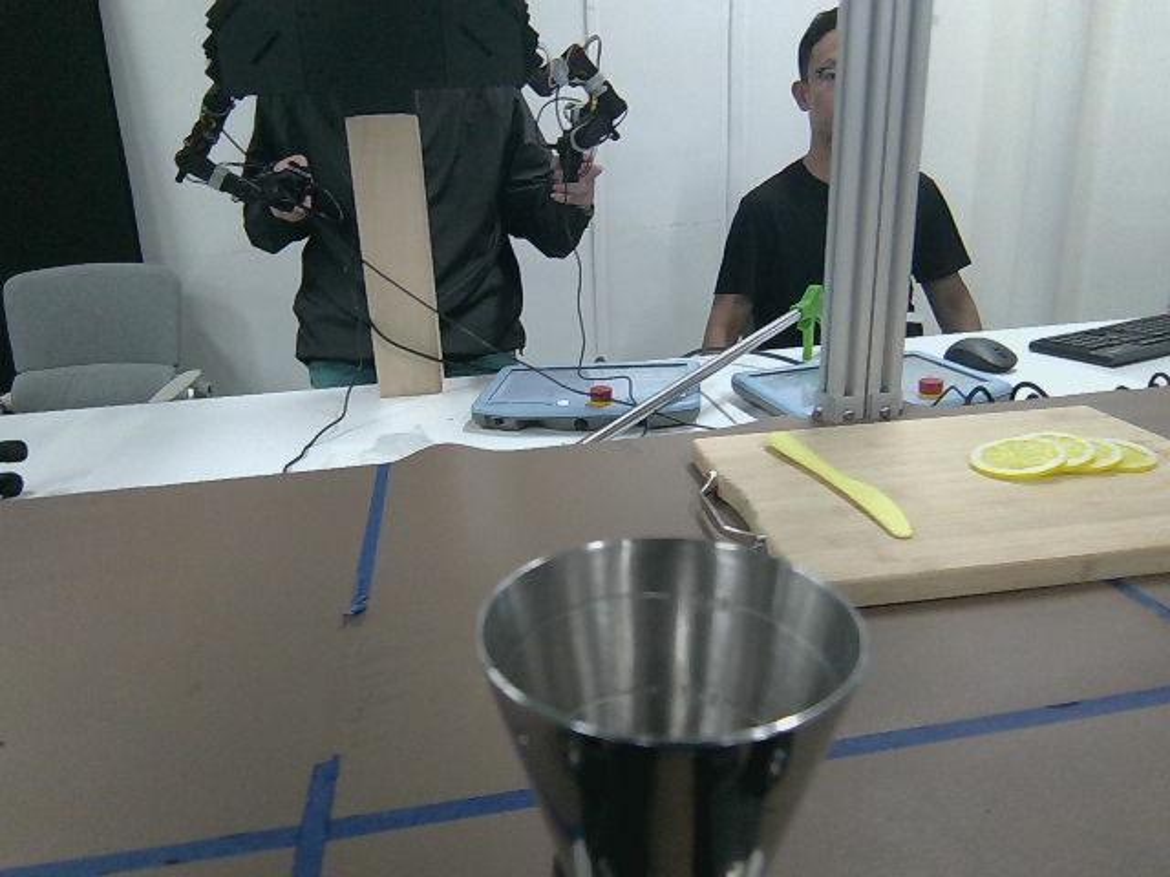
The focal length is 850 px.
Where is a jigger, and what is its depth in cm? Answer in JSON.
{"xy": [671, 676], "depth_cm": 16.2}
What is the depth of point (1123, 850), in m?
0.283
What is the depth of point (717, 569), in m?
0.160
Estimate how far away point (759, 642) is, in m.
0.155
